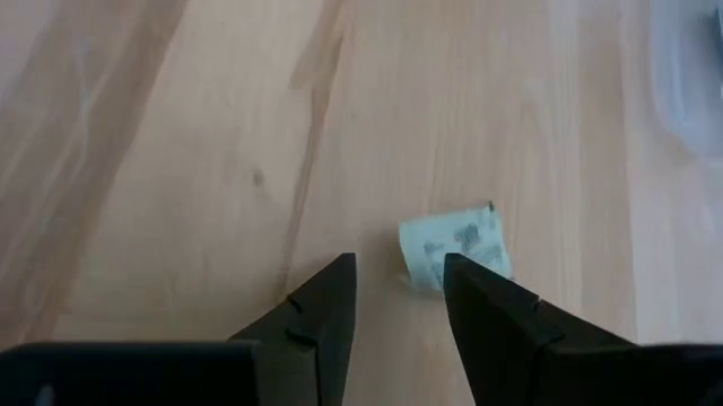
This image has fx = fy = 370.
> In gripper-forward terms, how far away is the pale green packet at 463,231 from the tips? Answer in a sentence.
Along the gripper's pointing direction, the pale green packet at 463,231 lies ahead of the fingertips by 2.0 cm.
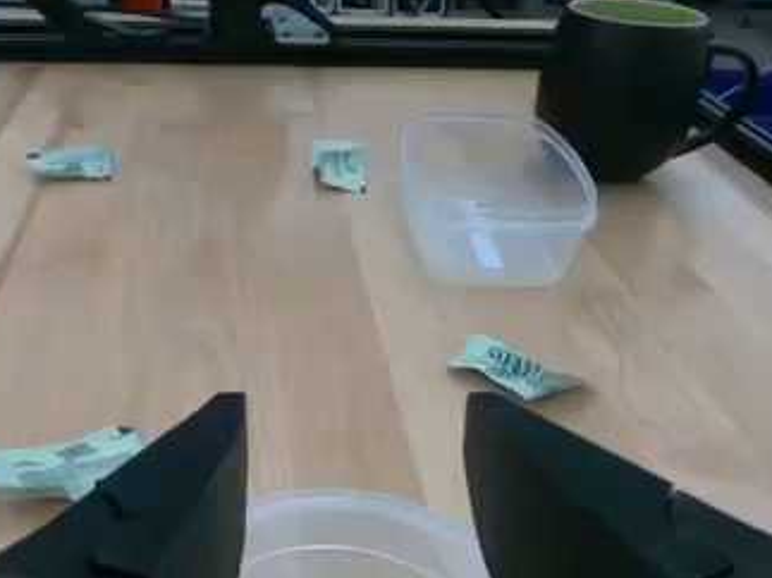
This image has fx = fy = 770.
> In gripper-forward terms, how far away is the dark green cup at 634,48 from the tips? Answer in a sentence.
Along the gripper's pointing direction, the dark green cup at 634,48 lies ahead of the fingertips by 38.7 cm.
